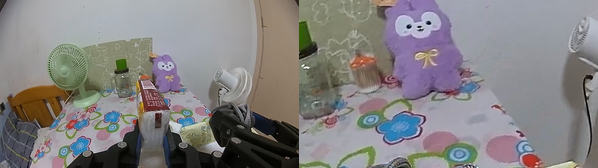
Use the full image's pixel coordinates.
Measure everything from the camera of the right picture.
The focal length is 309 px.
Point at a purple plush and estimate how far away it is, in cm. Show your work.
Pixel: (422, 47)
Endpoints: (388, 50), (452, 36)
Apparent size = sqrt((452 - 388)^2 + (50 - 36)^2) = 66 px
Physical size: about 13.3 cm
Distance = focal length * physical size / apparent size = 309 * 13.3 / 66 = 62.3 cm
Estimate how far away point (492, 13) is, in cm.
67.4
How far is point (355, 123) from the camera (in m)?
0.555
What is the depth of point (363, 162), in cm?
45.2
